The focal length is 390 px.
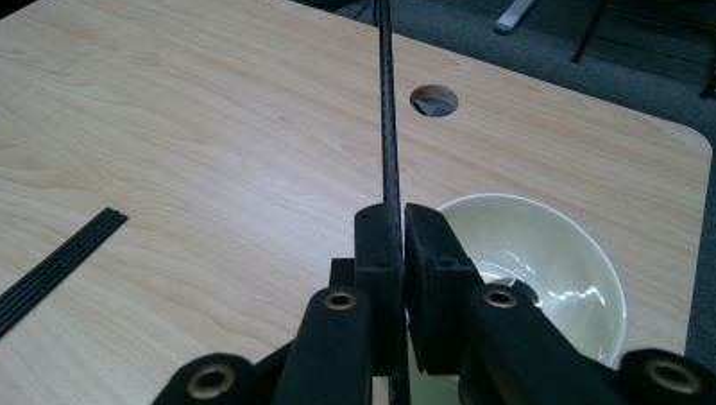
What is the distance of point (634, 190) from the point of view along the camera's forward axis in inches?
12.96

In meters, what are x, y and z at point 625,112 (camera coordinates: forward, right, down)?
(0.381, 0.265, -0.090)

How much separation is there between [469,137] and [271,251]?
211 millimetres

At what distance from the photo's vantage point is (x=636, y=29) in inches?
59.59

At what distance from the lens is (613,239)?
0.998ft

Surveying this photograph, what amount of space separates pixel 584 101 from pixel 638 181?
0.103 metres

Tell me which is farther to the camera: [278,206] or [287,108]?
[287,108]

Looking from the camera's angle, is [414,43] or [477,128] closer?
[477,128]

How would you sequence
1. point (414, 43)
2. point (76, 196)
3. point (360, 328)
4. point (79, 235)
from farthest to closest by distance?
1. point (414, 43)
2. point (76, 196)
3. point (79, 235)
4. point (360, 328)

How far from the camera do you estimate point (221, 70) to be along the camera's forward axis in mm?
435

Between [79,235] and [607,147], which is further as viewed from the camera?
[607,147]

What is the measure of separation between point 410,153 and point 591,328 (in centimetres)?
20.3

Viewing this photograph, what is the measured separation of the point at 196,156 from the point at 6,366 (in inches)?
8.02

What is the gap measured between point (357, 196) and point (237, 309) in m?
0.131

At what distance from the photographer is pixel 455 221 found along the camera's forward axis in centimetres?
25.1

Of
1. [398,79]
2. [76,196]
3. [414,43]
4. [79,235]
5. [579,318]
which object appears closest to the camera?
[579,318]

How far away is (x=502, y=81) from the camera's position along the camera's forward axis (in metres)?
0.412

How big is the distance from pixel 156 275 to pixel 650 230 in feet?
1.286

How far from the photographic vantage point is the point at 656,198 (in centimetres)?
32.5

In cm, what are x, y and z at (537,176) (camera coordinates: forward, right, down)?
(34.1, 15.9, -2.3)

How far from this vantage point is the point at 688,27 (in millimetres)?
1504

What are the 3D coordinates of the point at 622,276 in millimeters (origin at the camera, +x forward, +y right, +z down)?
(286, 198, 56)

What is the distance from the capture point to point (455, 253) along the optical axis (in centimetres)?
8.0
